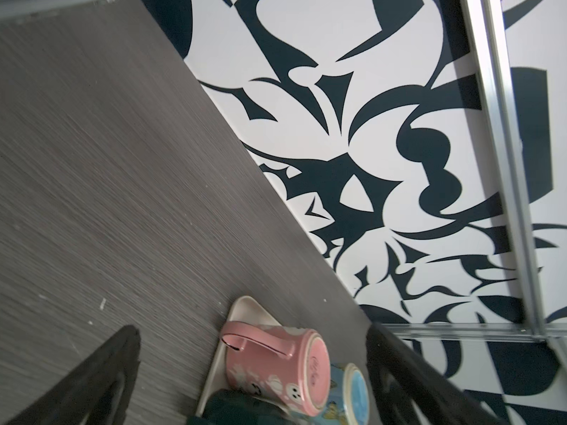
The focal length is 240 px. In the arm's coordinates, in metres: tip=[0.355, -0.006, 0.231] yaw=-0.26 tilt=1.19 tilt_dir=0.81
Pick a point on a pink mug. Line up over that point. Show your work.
Pink mug: at (273, 364)
Spot straight below the gripper: (66, 341)
Error right in the image ≈ 0.199 m
Error up in the image ≈ -0.026 m
Image right, in the arm's axes = (cos(yaw), sin(yaw)) = (cos(-0.26), sin(-0.26)) = (0.966, -0.257)
Image up, in the arm's axes = (-sin(yaw), cos(yaw)) = (0.257, 0.966)
Move = error right × image right + error up × image up = 0.199 × (0.966, -0.257) + (-0.026) × (0.257, 0.966) = (0.186, -0.076) m
New position = tip + move = (0.355, -0.006) + (0.186, -0.076) = (0.541, -0.082) m
Length of the move = √(0.186² + (-0.076)²) = 0.201 m
Lined up to begin with (within 0.02 m)? 0.201 ≥ 0.02, so no
